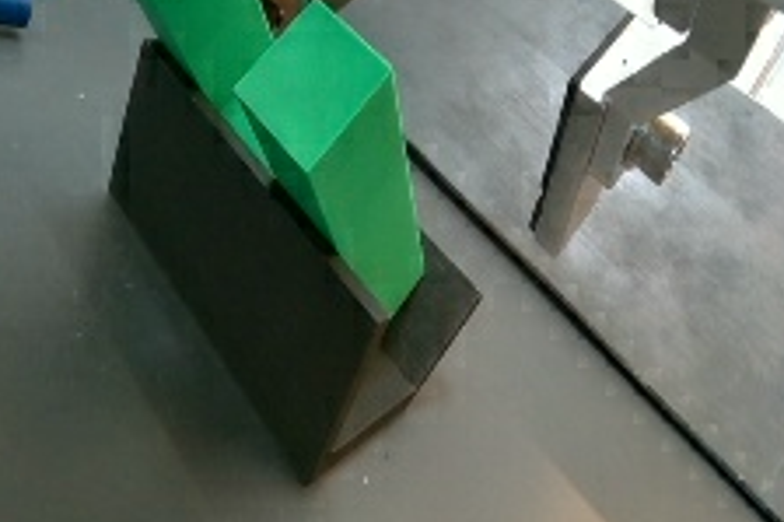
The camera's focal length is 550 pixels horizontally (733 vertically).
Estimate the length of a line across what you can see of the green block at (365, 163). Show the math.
Real span ≈ 7.3 cm
Edges: (273, 47), (419, 230)
Apparent span = √((419 - 273)² + (230 - 47)²) = 234 px
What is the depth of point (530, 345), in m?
0.298
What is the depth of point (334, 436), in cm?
15.9
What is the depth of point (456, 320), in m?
0.216
